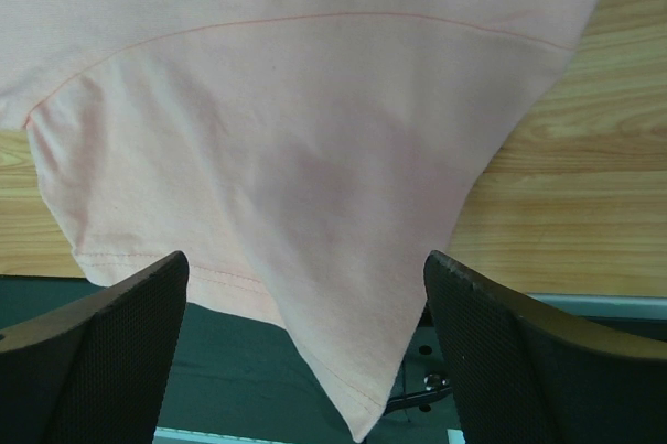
Estimate the straight-line distance from the gripper tips to the sleeve @ [307, 277]. Answer in inches. Reply in plain English.
The sleeve @ [307, 277] sits 2.2in from the gripper's fingertips.

